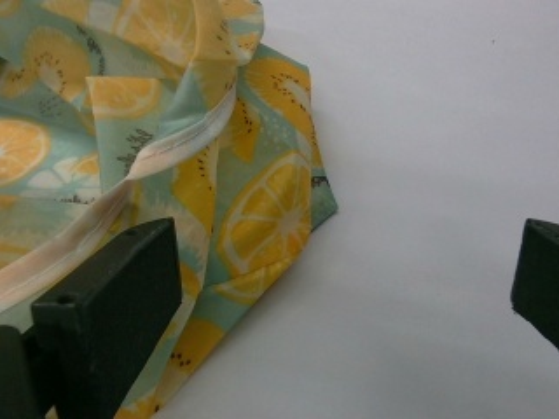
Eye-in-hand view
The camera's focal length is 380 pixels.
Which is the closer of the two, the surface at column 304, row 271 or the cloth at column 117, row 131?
cloth at column 117, row 131
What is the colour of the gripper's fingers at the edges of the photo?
Black
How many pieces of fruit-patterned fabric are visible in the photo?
There is one piece of fruit-patterned fabric visible.
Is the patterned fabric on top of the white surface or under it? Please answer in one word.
On
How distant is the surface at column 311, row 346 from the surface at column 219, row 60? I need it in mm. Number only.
102
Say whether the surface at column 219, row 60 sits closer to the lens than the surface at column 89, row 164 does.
Yes.
